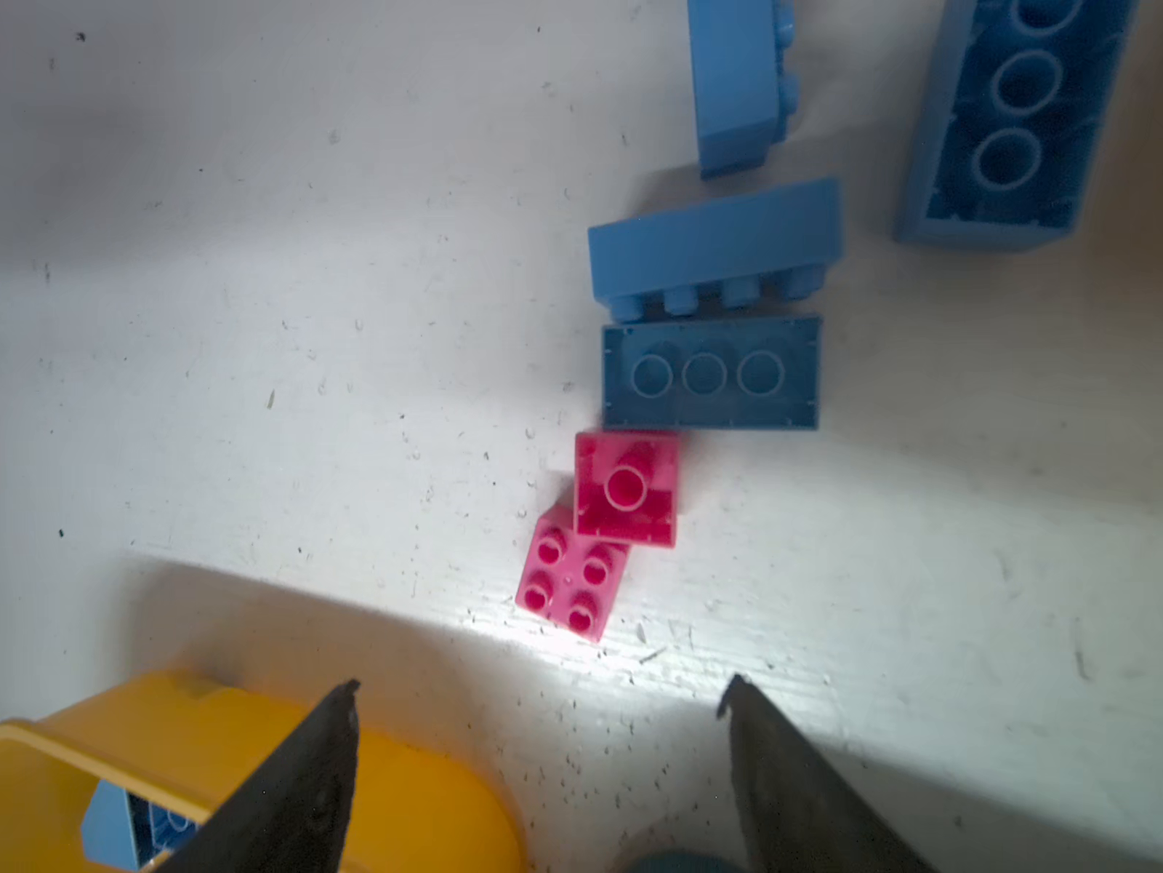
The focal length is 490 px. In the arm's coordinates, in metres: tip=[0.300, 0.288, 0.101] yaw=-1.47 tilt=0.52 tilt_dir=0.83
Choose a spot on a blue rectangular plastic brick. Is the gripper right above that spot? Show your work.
Blue rectangular plastic brick: pixel (1025, 62)
Where the gripper would land: (615, 578)
Gap right in the image: about 0.095 m
Gap up in the image: about 0.129 m
Image right, in the arm's axes = (cos(yaw), sin(yaw)) = (cos(-1.47), sin(-1.47)) = (0.101, -0.995)
Image up, in the arm's axes = (-sin(yaw), cos(yaw)) = (0.995, 0.101)
Move = gap right * image right + gap up * image up = 0.095 * (0.101, -0.995) + 0.129 * (0.995, 0.101) = (0.138, -0.081) m
Target = tip + move = (0.300, 0.288) + (0.138, -0.081) = (0.438, 0.207) m
Distance to move = sqrt(0.138^2 + (-0.081)^2) = 0.160 m
Lined up (within 0.02 m)? 0.160 >= 0.02, so no
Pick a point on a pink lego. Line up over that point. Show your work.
Pink lego: pixel (574, 568)
Where the gripper would land: (615, 578)
Gap right in the image: about -0.014 m
Gap up in the image: about 0.000 m
Image right, in the arm's axes = (cos(yaw), sin(yaw)) = (cos(-1.47), sin(-1.47)) = (0.101, -0.995)
Image up, in the arm's axes = (-sin(yaw), cos(yaw)) = (0.995, 0.101)
Move = gap right * image right + gap up * image up = -0.014 * (0.101, -0.995) + 0.000 * (0.995, 0.101) = (-0.001, 0.014) m
Target = tip + move = (0.300, 0.288) + (-0.001, 0.014) = (0.299, 0.302) m
Distance to move = sqrt((-0.001)^2 + 0.014^2) = 0.014 m
Lined up before moving (within 0.02 m)? 0.014 < 0.02, so yes
